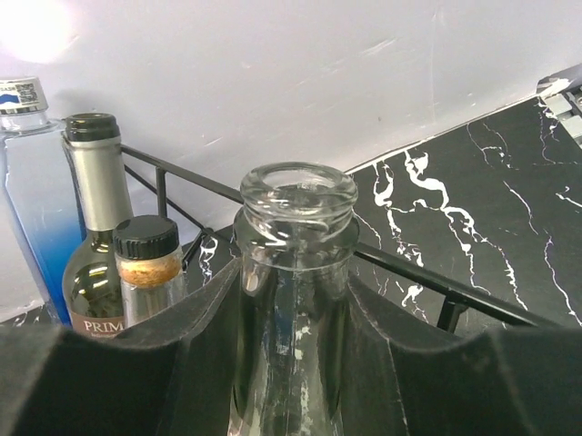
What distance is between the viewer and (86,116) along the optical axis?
208 millimetres

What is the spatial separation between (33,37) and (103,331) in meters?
0.212

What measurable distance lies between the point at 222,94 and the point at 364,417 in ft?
0.943

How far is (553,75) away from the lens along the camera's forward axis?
1.060 feet

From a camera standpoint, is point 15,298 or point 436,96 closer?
point 436,96

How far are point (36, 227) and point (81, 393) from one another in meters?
0.280

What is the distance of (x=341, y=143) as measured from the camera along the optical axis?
0.370 meters

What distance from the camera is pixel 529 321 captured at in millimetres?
101

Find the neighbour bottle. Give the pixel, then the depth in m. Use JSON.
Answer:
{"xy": [145, 263], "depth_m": 0.160}

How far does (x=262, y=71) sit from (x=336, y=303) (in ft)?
0.801

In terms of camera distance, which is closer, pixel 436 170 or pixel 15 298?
pixel 436 170

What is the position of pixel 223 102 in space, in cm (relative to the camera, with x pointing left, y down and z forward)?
(6.0, -10.6, 31.5)

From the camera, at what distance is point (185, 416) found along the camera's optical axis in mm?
64

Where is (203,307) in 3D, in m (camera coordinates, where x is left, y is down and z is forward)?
(0.023, 0.022, 0.093)

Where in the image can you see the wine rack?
[414, 270]

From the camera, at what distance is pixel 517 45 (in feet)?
0.979

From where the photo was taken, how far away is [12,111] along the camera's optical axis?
0.238 meters

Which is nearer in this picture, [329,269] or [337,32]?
[329,269]

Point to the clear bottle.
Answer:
(297, 209)

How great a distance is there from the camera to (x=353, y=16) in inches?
10.34
